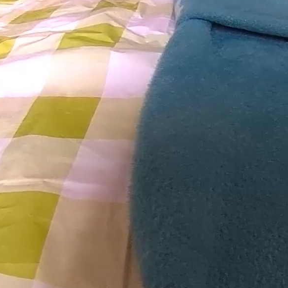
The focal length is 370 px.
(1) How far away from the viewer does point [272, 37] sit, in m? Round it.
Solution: 0.34 m.
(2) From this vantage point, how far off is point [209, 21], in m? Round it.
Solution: 0.34 m.
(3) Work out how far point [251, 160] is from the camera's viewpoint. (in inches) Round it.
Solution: 8 in.
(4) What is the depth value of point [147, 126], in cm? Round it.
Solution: 22 cm.
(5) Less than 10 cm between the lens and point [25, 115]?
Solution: Nope.
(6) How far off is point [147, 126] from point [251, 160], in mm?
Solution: 63 mm.
